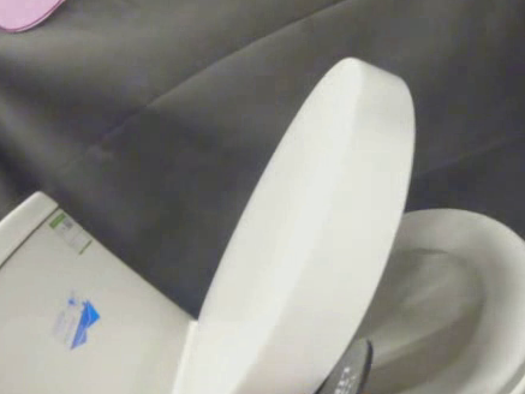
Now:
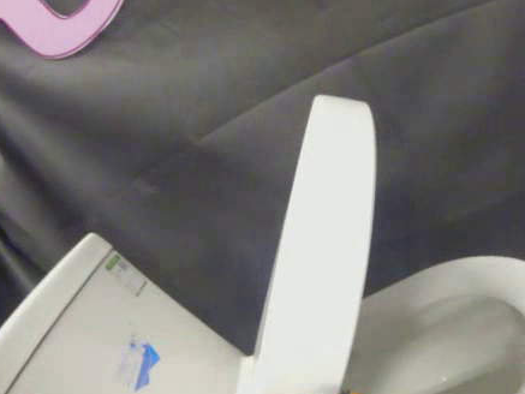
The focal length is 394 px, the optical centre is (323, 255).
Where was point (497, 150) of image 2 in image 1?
[455, 112]
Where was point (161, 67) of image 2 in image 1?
[117, 34]
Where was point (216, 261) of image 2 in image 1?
[171, 223]
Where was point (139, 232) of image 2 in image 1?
[94, 196]
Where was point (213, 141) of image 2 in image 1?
[165, 104]
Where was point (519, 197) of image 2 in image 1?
[479, 161]
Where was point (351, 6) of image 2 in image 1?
out of view
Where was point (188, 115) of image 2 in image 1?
[141, 80]
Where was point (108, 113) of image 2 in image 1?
[65, 81]
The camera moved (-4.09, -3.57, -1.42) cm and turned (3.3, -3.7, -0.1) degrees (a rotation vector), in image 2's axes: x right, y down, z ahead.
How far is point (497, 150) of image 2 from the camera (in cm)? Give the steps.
In image 1: (455, 112)
Lens distortion: too large to triangulate
Estimated depth ≈ 64.1 cm
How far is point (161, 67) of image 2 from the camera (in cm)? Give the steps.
In image 1: (117, 34)
Lens distortion: too large to triangulate
Estimated depth ≈ 56.5 cm
